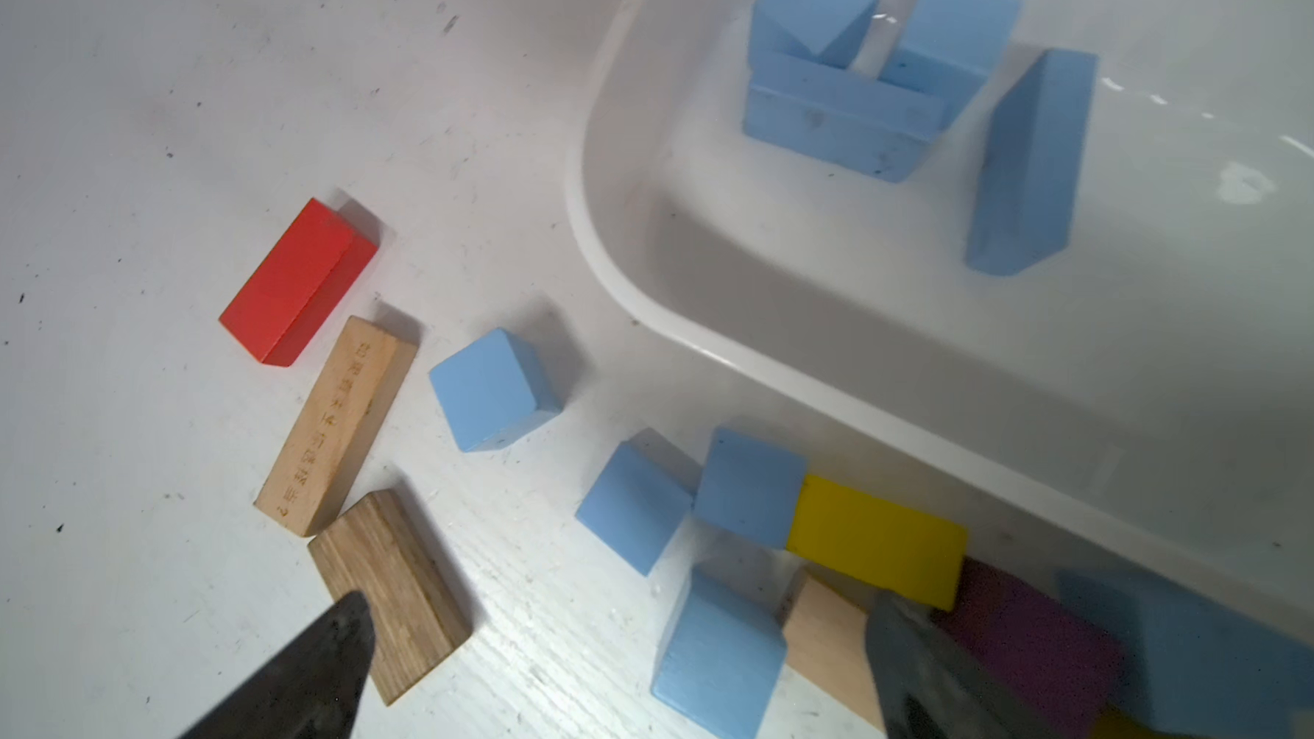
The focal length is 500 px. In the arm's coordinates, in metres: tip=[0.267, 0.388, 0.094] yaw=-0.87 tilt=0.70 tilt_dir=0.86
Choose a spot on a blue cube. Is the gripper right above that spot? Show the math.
Blue cube: pixel (636, 506)
Where the gripper would land: (651, 554)
Error right in the picture ≈ -0.005 m
Error up in the picture ≈ 0.014 m
Picture right, in the arm's axes = (cos(yaw), sin(yaw)) = (cos(-0.87), sin(-0.87)) = (0.645, -0.764)
Picture up, in the arm's axes = (-sin(yaw), cos(yaw)) = (0.764, 0.645)
Move = error right × picture right + error up × picture up = -0.005 × (0.645, -0.764) + 0.014 × (0.764, 0.645) = (0.007, 0.013) m
Goal = tip + move = (0.267, 0.388) + (0.007, 0.013) = (0.274, 0.401) m
Distance to move = √(0.007² + 0.013²) = 0.015 m
Lined up (within 0.02 m)? 0.015 < 0.02, so yes
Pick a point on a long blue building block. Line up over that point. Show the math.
Long blue building block: pixel (838, 116)
Where the gripper would land: (651, 554)
Error right in the picture ≈ 0.064 m
Error up in the picture ≈ 0.130 m
Picture right, in the arm's axes = (cos(yaw), sin(yaw)) = (cos(-0.87), sin(-0.87)) = (0.645, -0.764)
Picture up, in the arm's axes = (-sin(yaw), cos(yaw)) = (0.764, 0.645)
Move = error right × picture right + error up × picture up = 0.064 × (0.645, -0.764) + 0.130 × (0.764, 0.645) = (0.141, 0.035) m
Goal = tip + move = (0.267, 0.388) + (0.141, 0.035) = (0.408, 0.423) m
Distance to move = √(0.141² + 0.035²) = 0.145 m
Already lined up (within 0.02 m)? 0.145 ≥ 0.02, so no
